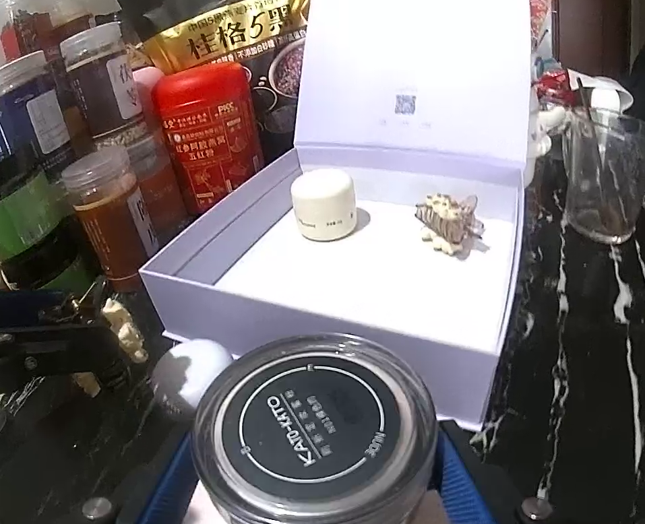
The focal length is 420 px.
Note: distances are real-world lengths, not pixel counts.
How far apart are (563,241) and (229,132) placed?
0.33 metres

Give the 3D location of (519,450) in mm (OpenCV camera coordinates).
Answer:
(104, 95, 180)

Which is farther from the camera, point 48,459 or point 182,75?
point 182,75

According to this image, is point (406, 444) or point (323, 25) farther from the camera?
point (323, 25)

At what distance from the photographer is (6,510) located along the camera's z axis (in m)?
0.17

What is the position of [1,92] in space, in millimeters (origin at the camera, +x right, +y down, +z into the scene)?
(-263, -153, 246)

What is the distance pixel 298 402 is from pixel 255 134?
0.37 m

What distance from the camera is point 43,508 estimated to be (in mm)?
171

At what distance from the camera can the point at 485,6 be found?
1.022ft

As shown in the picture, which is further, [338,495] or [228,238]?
[228,238]

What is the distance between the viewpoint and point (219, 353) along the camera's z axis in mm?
217

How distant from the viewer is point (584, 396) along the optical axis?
0.651 feet

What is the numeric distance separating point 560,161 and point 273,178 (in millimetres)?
374

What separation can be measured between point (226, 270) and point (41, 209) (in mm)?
162

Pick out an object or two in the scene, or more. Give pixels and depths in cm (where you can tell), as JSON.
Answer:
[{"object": "glass cup", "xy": [609, 173]}, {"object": "black KATO-KATO lid", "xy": [316, 442], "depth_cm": 9.5}, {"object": "pearl hair clip", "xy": [447, 223], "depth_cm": 30.2}, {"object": "cream jar", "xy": [323, 207], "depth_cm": 33.6}, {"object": "Quaker bag", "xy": [225, 25], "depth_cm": 40.6}, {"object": "open white gift box", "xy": [319, 321], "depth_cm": 20.1}]

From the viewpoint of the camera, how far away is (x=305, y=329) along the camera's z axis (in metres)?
0.21

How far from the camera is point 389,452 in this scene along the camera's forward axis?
90 mm

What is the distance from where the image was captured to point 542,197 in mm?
397
